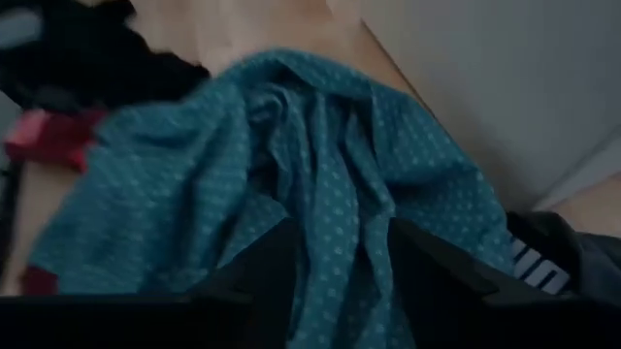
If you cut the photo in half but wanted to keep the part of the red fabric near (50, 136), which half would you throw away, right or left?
Right.
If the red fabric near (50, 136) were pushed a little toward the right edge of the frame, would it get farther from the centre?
No.
